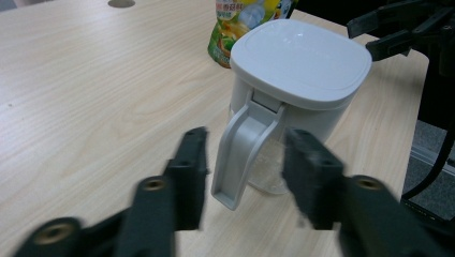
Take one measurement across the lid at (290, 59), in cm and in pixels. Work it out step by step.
Actual size ≈ 7.1 cm
Endpoints: (239, 40), (359, 86)
Size in pixels = √((359 - 239)² + (86 - 40)²) = 129 px
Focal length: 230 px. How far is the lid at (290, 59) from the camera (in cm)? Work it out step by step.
Depth = focal length × actual size / size in pixels = 230 × 7.1 / 129 = 12.7 cm
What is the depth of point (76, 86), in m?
0.266
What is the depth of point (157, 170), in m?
0.204
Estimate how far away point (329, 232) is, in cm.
18.3
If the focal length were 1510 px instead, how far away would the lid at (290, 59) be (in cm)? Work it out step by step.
Depth = focal length × actual size / size in pixels = 1510 × 7.1 / 129 = 83.1 cm
